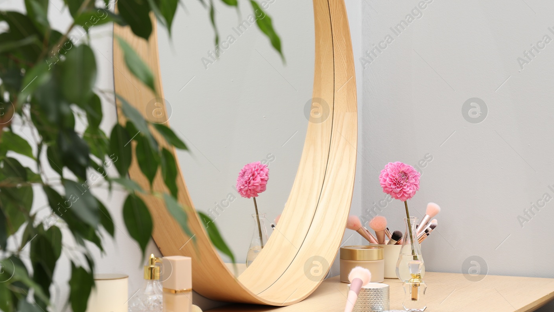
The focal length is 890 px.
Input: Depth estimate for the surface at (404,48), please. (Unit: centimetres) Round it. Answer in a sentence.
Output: The surface at (404,48) has a depth from the camera of 198 cm.
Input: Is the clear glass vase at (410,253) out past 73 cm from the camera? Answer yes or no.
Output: yes
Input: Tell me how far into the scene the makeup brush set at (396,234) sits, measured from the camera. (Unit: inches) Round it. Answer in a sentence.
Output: Relative to the camera, the makeup brush set at (396,234) sits at a depth of 72 in.
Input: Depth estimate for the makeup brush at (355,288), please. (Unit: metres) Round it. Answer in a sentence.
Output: The depth of the makeup brush at (355,288) is 1.38 m.
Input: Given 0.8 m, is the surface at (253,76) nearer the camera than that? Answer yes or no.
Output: no
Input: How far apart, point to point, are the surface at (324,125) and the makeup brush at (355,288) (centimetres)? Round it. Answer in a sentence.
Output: The distance from the surface at (324,125) to the makeup brush at (355,288) is 54 cm.
